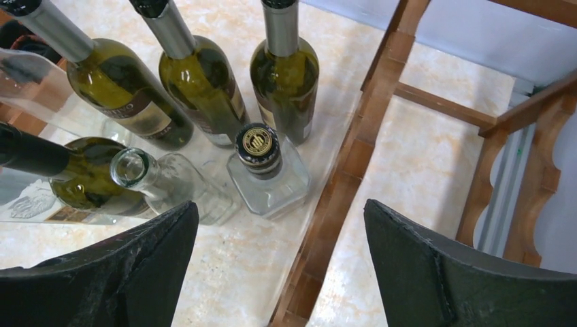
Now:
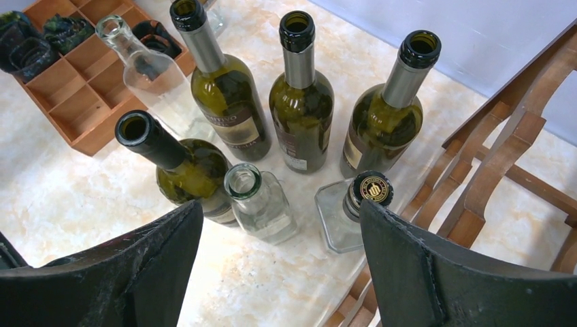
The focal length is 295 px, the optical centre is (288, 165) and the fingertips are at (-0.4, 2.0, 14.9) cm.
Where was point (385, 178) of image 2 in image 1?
[266, 128]
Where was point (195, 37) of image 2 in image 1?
[38, 21]
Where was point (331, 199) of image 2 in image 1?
[241, 165]
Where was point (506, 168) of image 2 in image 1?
[391, 92]
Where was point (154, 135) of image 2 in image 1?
[6, 141]
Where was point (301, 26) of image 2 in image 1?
out of view
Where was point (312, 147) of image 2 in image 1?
[226, 119]
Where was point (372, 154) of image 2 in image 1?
[285, 112]
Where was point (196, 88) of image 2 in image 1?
[75, 83]
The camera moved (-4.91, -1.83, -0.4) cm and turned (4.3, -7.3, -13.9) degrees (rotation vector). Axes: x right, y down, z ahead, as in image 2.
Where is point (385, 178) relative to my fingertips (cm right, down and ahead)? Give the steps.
Same point in image 1: (266, 128)
Lens distortion: small
Without the rotation = (266, 128) rotated by (-4.3, 7.3, 13.9) degrees = (310, 150)
Parallax in x = 310 - 385 = -75 px
Pixels from centre = 310 - 288 = 22 px
Depth = (focal length · move right - pixels from centre · move ahead) / parallax = (295 · (-4.91) - 22 · (-0.4)) / (-75) = (-1448.45 - (-8.8)) / (-75) = -1439.65 / (-75) = 19.2 cm
Right of the camera = (x - centre x) · depth / focal length = (385 - 288) · 19.2 / 295 = 6.3 cm
Down from the camera = (y - centre y) · depth / focal length = (178 - 165) · 19.2 / 295 = 0.8 cm
Offset = (right, down, depth) - fingertips = (6.3, 0.8, 19.2) - (-0.4, 2.0, 14.9) = (6.7, -1.2, 4.3) cm
Between the fingers? no
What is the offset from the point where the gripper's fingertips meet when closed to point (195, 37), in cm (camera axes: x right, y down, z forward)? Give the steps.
Same point in image 1: (38, 21)
Lens distortion: small
Without the rotation = (38, 21) rotated by (-4.3, 7.3, 13.9) degrees = (137, 13)
Parallax in x = 137 - 195 = -58 px
Pixels from centre = 137 - 288 = -151 px
Depth = (focal length · move right - pixels from centre · move ahead) / parallax = (295 · (-4.91) - (-151) · (-0.4)) / (-58) = (-1448.45 - 60.4) / (-58) = -1508.85 / (-58) = 26.0 cm
Right of the camera ≈ -8.3 cm
Down from the camera ≈ -11.4 cm
Offset = (right, down, depth) - fingertips = (-8.3, -11.4, 26.0) - (-0.4, 2.0, 14.9) = (-7.9, -13.4, 11.1) cm
Between the fingers? no
